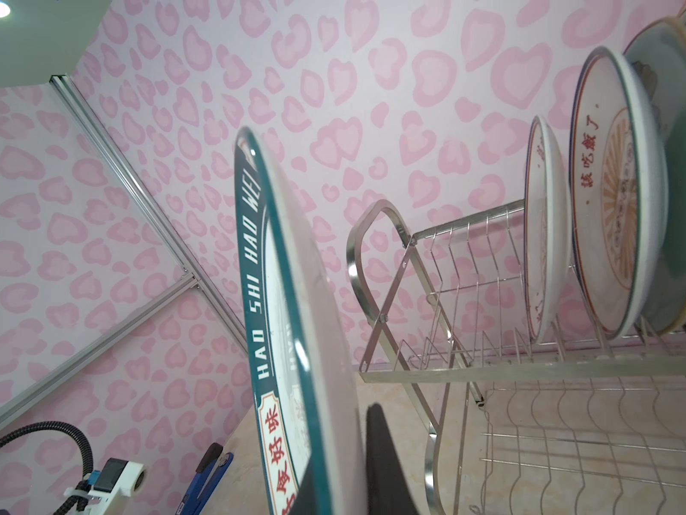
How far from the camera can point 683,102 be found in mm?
137

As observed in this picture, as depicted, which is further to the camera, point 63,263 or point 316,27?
point 63,263

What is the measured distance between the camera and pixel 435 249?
564mm

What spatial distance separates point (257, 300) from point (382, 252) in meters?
0.46

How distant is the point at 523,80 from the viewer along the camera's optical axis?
1.289ft

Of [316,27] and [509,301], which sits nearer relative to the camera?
[316,27]

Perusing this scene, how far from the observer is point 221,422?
2.876 feet

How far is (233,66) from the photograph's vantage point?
56.7 centimetres

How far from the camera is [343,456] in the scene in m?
0.06

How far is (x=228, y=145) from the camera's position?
656mm

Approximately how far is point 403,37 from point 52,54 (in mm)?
770

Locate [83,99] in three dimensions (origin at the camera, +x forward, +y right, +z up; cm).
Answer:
(75.2, -66.0, 37.7)

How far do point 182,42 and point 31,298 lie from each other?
59.3 cm

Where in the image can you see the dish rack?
(564, 367)

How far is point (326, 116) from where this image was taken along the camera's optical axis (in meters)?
0.54

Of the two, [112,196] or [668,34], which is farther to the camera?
[112,196]

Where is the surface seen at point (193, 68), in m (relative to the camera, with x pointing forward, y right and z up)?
(0.601, -0.306, 0.364)

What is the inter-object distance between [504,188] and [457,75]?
0.18 m
